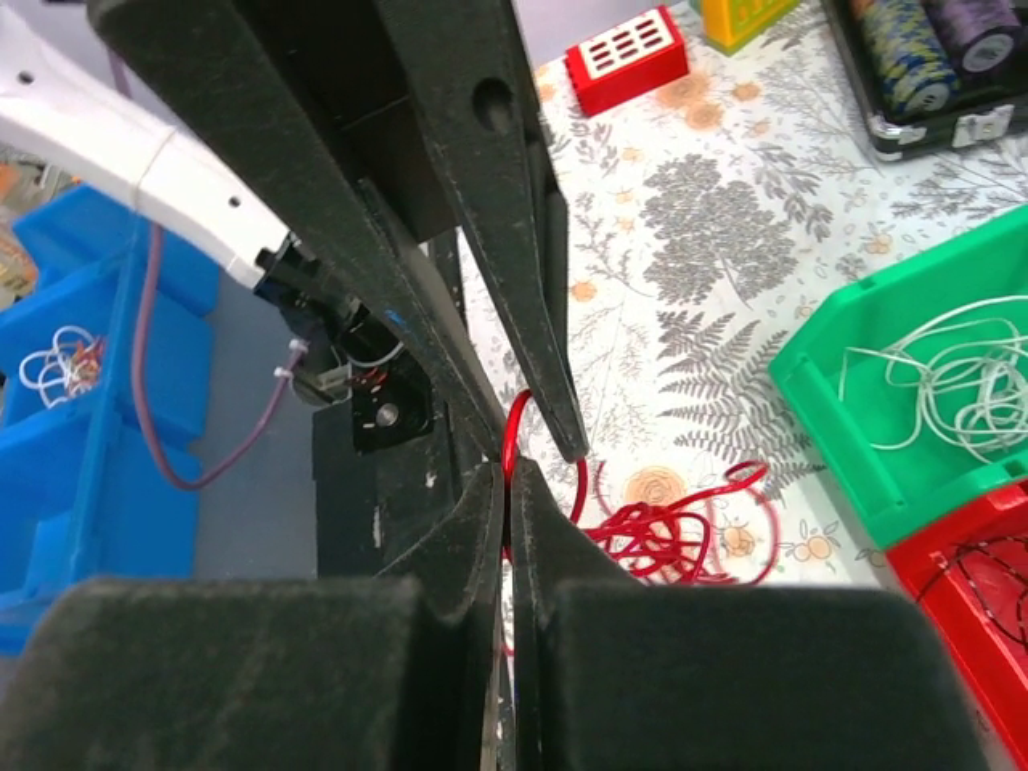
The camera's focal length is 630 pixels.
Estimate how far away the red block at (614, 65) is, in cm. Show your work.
True size ≈ 9.8 cm
Edges: (572, 84), (681, 36)
Size in pixels = √((681 - 572)² + (84 - 36)²) = 119 px
Distance from the camera = focal length · true size / size in pixels = 630 · 9.8 / 119 = 51.9 cm
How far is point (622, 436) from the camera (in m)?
0.43
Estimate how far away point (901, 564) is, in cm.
30.5
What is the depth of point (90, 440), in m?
0.47
